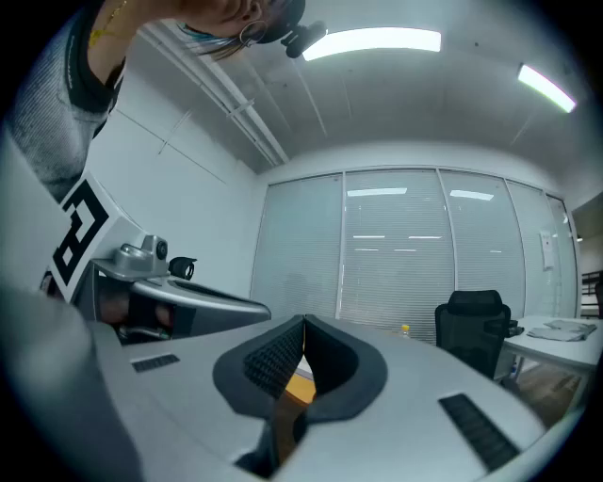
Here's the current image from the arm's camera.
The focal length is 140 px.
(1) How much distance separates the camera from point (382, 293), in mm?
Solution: 1152 mm
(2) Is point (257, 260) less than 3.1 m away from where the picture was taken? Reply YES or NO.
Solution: YES
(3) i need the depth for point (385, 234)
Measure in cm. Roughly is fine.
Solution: 128 cm
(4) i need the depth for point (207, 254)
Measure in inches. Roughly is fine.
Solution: 55 in
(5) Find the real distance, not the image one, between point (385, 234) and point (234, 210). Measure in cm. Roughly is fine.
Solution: 186 cm
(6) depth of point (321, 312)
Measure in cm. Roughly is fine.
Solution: 132 cm
